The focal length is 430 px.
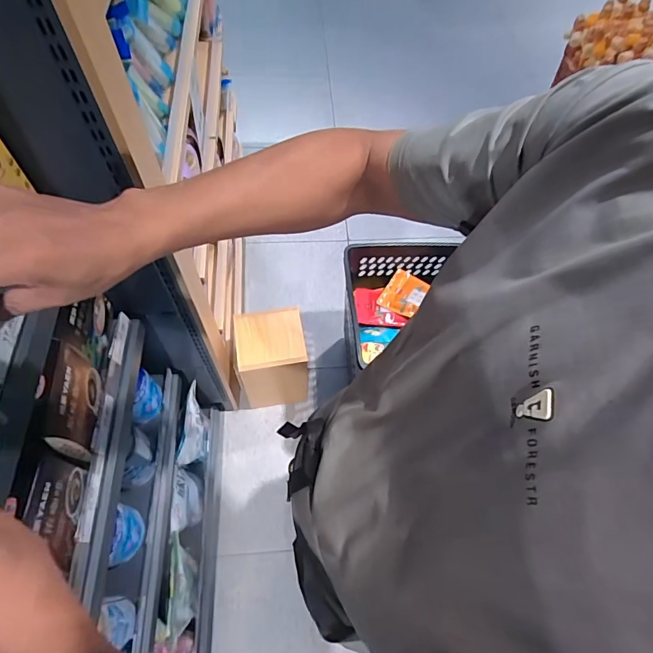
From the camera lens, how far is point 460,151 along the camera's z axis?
13.38 inches

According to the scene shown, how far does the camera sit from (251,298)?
6.090ft

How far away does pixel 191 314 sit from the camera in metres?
0.951

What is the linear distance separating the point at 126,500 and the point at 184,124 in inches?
32.43

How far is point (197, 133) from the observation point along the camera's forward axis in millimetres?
986

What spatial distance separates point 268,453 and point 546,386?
1311 mm

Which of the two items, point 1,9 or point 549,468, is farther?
point 1,9

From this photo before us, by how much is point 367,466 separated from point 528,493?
6.88 inches

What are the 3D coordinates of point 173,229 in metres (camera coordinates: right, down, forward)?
(-0.122, -0.077, 0.345)

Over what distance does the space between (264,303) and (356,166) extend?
1519 mm

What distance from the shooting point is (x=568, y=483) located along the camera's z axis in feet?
0.693

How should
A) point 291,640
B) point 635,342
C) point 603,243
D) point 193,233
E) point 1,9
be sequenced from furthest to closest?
point 291,640 > point 1,9 > point 193,233 > point 603,243 > point 635,342

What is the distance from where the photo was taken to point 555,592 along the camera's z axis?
209 mm

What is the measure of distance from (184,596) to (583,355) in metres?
1.075

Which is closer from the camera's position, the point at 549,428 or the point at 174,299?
the point at 549,428

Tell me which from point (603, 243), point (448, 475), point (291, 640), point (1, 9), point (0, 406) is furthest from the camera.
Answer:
point (291, 640)

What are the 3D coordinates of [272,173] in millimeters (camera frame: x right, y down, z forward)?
(-48, -135, 383)

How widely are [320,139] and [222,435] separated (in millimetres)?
1210

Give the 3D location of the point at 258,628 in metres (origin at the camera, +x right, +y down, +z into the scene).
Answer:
(-0.192, 0.854, 1.224)

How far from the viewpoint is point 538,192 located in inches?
11.29

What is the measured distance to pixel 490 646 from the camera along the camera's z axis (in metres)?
0.233

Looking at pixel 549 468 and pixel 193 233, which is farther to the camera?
pixel 193 233

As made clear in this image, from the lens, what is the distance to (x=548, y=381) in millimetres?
243
